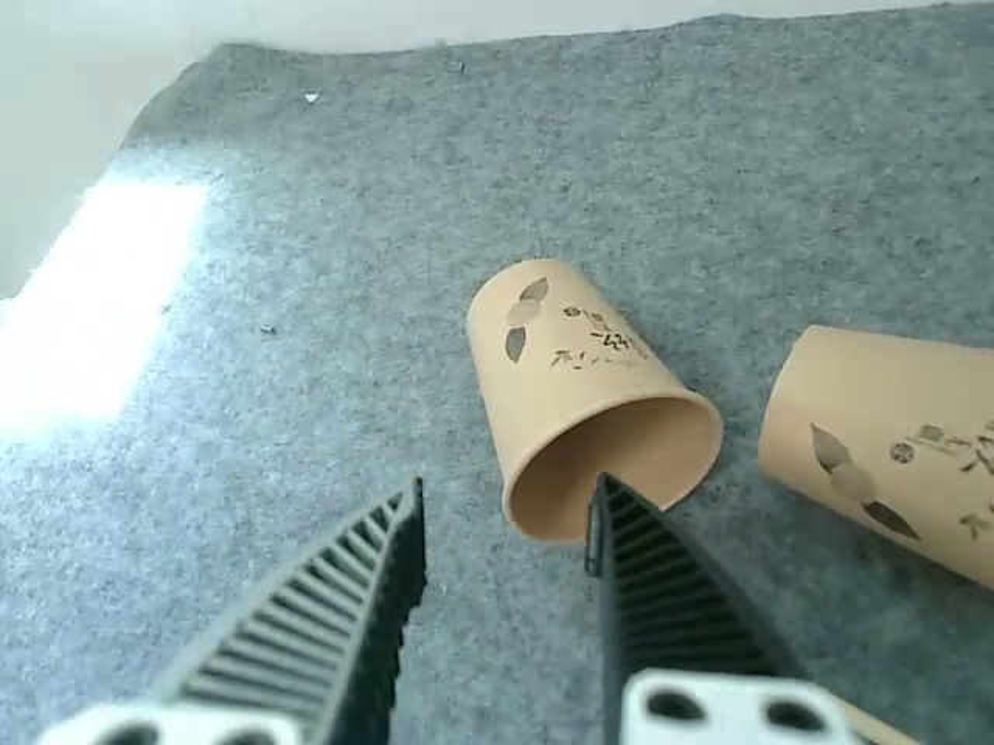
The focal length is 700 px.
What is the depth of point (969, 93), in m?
0.309
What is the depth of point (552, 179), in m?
0.349
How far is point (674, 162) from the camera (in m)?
0.333
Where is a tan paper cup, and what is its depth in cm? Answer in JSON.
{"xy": [583, 390], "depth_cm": 20.3}
